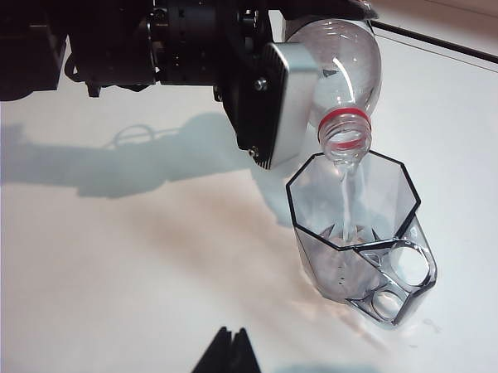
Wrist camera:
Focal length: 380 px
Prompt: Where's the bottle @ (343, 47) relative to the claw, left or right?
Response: I'm going with right.

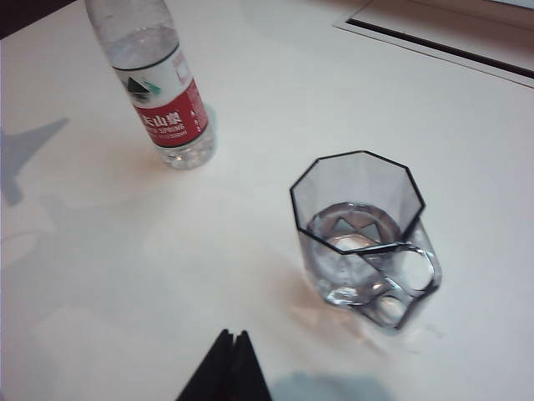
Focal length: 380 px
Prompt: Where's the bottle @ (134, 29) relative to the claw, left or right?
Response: I'm going with left.

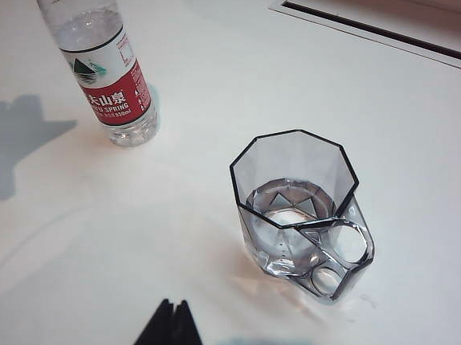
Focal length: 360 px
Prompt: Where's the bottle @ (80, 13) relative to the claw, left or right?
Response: I'm going with left.

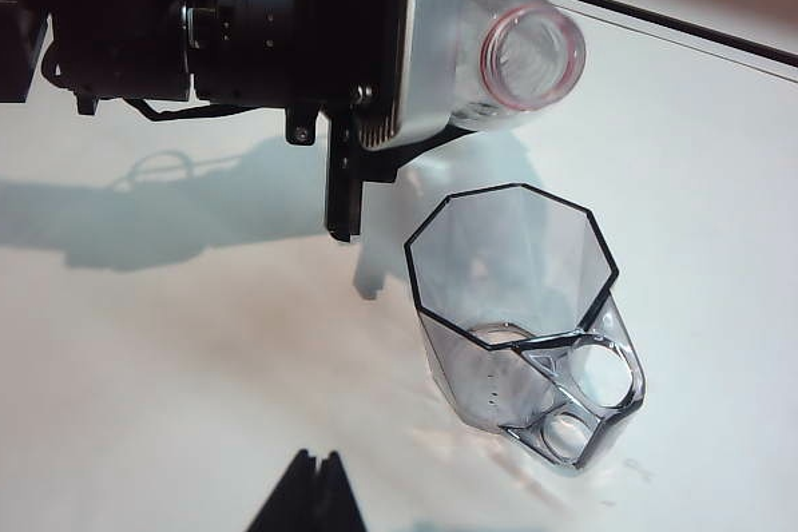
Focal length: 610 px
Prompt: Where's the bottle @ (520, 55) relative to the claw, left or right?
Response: I'm going with right.

